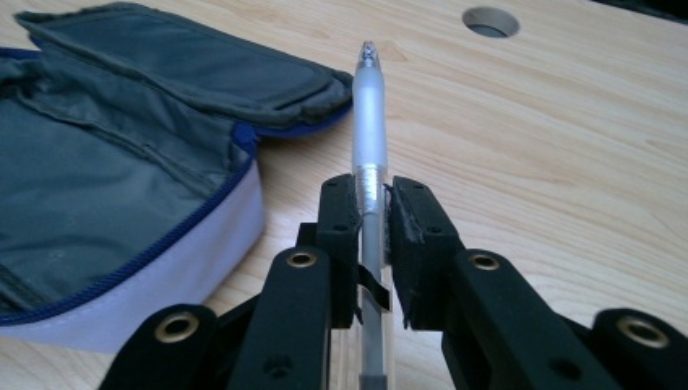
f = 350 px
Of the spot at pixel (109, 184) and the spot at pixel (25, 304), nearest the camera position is the spot at pixel (25, 304).
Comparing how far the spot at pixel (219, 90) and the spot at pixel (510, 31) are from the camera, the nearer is the spot at pixel (219, 90).
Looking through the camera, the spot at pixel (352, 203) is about 0.093 m away.
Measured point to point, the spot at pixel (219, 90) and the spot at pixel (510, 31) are 0.255 m apart.
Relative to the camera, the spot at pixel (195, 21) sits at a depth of 0.278 m.
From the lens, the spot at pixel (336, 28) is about 0.295 m away.
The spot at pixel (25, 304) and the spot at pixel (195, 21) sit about 0.223 m from each other.
